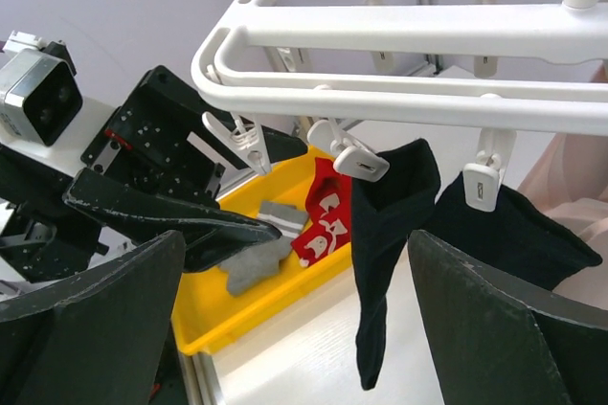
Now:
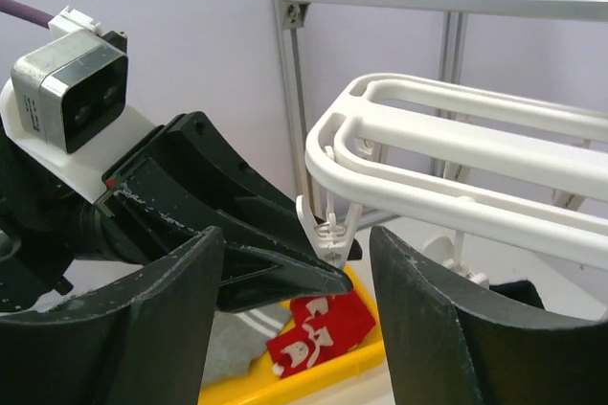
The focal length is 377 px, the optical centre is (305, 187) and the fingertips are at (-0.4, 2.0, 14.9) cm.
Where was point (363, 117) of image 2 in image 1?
[246, 25]
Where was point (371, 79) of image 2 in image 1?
out of view
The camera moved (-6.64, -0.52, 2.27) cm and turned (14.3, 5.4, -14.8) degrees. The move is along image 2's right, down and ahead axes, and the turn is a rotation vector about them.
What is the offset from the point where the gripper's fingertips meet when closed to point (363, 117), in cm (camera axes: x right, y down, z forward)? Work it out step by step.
Match in image 1: (246, 25)
Lens distortion: small
Without the rotation = (246, 25) rotated by (-14.3, -5.4, 14.8) degrees = (244, 112)
Parallax in x = 244 - 363 = -119 px
Pixels from centre = 244 - 305 = -61 px
Depth = (focal length * move right - pixels from centre * move ahead) / parallax = (377 * (-6.64) - (-61) * 2.27) / (-119) = (-2503.28 - (-138.47)) / (-119) = -2364.81 / (-119) = 19.9 cm
Right of the camera = (x - centre x) * depth / focal length = (363 - 305) * 19.9 / 377 = 3.1 cm
Down from the camera = (y - centre y) * depth / focal length = (117 - 187) * 19.9 / 377 = -3.7 cm
From the fingertips = (right, down, depth) - fingertips = (3.1, -3.7, 19.9) - (-0.4, 2.0, 14.9) = (3.5, -5.7, 5.0) cm
Between the fingers? no
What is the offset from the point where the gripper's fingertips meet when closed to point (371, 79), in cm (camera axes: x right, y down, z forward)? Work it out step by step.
Match in image 1: out of view, so can't triangulate
Estimated depth: about 23.8 cm
Right of the camera = (x - centre x) * depth / focal length = (371 - 305) * 23.8 / 377 = 4.2 cm
Down from the camera = (y - centre y) * depth / focal length = (79 - 187) * 23.8 / 377 = -6.8 cm
From the fingertips = (right, down, depth) - fingertips = (4.2, -6.8, 23.8) - (-0.4, 2.0, 14.9) = (4.6, -8.8, 8.9) cm
Between the fingers? no
